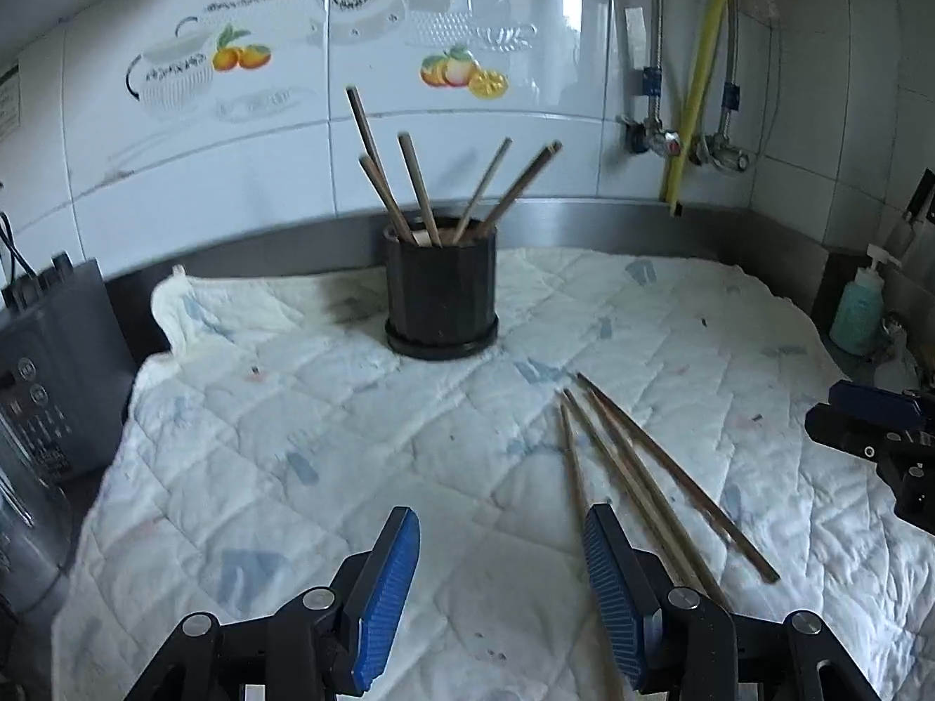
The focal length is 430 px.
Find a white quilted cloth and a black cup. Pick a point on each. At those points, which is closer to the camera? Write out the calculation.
White quilted cloth: at (272, 445), depth ≈ 29.6 cm
Black cup: at (439, 289), depth ≈ 36.1 cm
Comparison: 29.6 < 36.1
Answer: white quilted cloth
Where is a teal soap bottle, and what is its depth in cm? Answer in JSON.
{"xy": [853, 331], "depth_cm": 46.1}
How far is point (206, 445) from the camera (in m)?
0.29
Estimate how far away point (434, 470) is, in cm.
28.8
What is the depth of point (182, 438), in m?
0.29
